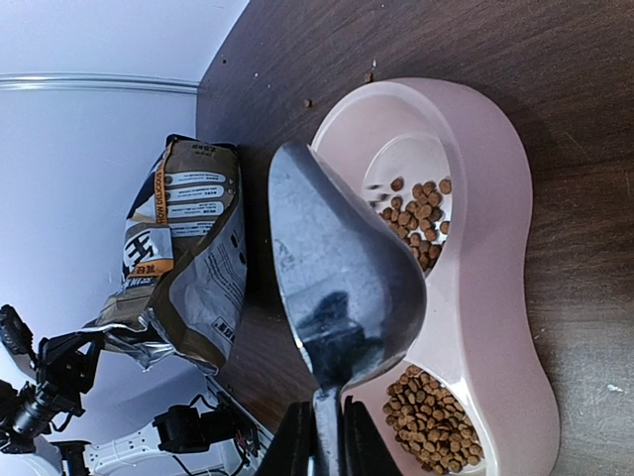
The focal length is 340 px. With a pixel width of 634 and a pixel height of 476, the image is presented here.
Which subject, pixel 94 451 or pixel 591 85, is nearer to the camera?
pixel 591 85

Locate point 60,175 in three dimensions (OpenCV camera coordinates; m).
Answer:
(-0.597, -0.140, 0.600)

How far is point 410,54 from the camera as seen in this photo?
215 mm

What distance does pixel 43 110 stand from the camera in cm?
57.4

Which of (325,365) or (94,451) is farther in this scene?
(94,451)

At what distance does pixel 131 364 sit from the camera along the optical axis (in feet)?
2.164

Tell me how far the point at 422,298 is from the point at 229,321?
30.6 centimetres

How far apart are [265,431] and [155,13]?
0.767 metres

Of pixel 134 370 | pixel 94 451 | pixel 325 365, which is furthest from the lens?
pixel 134 370

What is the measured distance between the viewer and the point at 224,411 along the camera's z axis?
1.865ft

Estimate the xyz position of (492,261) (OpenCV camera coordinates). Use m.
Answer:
(0.081, 0.012, 0.145)

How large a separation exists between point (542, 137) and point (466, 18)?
3.77 inches

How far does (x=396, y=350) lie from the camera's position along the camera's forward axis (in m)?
0.085

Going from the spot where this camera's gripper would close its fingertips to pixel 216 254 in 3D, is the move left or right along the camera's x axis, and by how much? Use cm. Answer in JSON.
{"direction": "left", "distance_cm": 11.6}

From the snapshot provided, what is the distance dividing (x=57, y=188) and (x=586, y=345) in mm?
884

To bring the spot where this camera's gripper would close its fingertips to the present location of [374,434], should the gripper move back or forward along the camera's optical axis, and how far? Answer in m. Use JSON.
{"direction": "back", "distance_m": 0.023}

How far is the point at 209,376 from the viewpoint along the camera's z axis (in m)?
0.730

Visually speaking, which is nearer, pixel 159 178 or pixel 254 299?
pixel 159 178

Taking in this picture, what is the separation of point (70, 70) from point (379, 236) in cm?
89.3

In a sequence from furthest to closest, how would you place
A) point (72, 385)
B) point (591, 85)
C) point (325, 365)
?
point (72, 385)
point (591, 85)
point (325, 365)

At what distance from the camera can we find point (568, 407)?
130 mm

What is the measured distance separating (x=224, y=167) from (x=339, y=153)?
243 mm

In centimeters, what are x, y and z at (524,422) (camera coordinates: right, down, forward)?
(9.9, 9.1, 12.6)

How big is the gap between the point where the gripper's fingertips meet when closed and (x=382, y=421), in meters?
0.170

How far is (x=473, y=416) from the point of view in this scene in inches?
5.06

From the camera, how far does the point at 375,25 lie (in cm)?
24.0

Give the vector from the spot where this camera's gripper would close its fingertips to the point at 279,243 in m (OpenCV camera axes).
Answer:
(-0.013, -0.052, 0.002)
